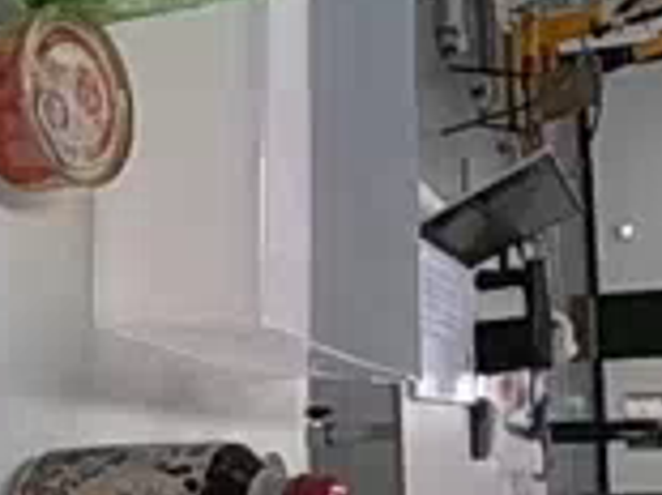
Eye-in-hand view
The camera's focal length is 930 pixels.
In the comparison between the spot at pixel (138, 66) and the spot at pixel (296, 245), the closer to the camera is the spot at pixel (138, 66).
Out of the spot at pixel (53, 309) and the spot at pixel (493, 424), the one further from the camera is the spot at pixel (493, 424).
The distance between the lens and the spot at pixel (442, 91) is 4495 mm.
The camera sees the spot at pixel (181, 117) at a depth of 432 mm.
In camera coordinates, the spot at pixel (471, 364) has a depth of 1589 mm.
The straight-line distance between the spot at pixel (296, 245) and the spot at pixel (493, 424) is 1131 mm.
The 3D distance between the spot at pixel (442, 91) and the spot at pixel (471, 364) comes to 3070 mm.
